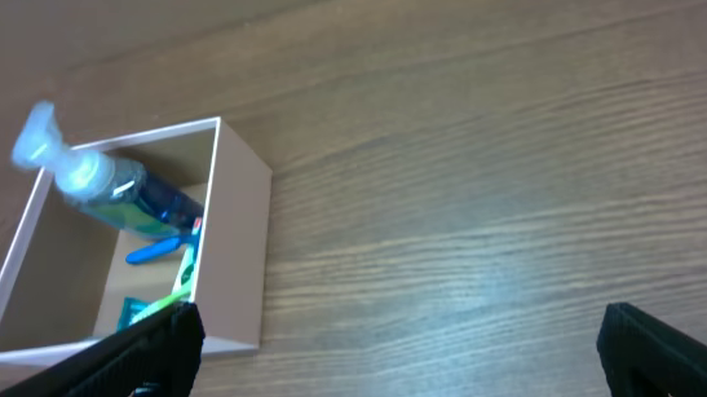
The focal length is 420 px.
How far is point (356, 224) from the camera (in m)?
0.412
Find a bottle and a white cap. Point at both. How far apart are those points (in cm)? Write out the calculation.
Bottle: pixel (106, 184), depth ≈ 35.3 cm
White cap: pixel (80, 167), depth ≈ 34.1 cm
Gap in the image plane ≈ 2.0 cm
Depth gap = 35.3 - 34.1 = 1.2 cm
Distance = √(gap in the image plane² + depth gap²) = √(2.0² + 1.2²) = 2.3 cm
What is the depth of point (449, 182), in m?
0.411
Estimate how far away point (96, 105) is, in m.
0.586
